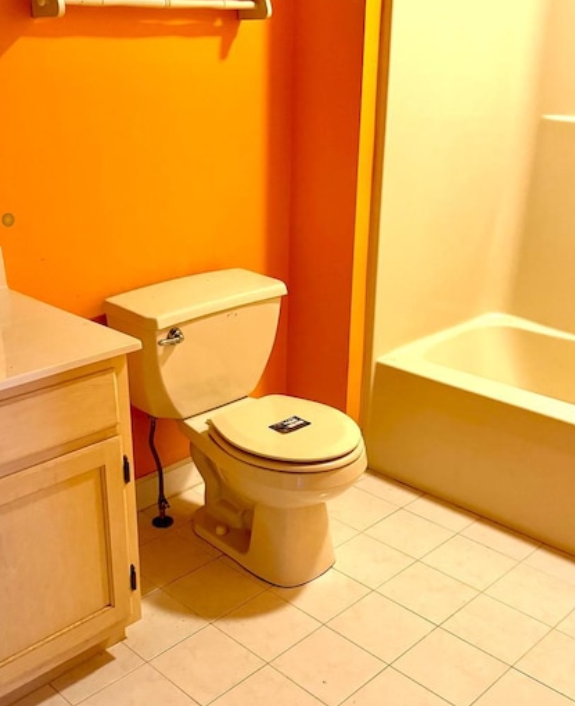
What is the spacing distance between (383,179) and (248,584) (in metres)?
1.26

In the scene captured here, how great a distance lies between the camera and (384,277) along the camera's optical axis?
255 centimetres

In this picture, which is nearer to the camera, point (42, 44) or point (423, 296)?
point (42, 44)

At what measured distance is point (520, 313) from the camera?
9.83 ft

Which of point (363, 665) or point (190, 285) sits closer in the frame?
point (363, 665)

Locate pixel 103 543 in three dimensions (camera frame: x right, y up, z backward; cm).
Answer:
(-41, -42, -173)

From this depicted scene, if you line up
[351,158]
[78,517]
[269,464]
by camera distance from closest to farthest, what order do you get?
1. [78,517]
2. [269,464]
3. [351,158]

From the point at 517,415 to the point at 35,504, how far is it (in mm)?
1406

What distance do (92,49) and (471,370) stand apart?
5.58 feet

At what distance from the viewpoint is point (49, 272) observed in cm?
205

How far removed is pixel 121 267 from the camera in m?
2.21

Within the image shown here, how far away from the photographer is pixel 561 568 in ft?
7.48

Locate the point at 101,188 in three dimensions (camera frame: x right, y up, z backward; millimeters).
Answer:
(-499, 442, -2104)

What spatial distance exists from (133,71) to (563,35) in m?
1.50

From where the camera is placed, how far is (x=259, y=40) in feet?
7.76

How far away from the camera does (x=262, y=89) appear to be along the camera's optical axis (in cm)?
242

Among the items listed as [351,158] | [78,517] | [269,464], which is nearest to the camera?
[78,517]

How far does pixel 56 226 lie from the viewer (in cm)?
204

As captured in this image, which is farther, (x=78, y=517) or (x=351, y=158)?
(x=351, y=158)

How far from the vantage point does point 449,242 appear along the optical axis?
2738 mm

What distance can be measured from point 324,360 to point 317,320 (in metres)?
0.14

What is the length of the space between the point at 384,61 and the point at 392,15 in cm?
12

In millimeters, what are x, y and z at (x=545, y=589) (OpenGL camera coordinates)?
(698, -641, -2193)
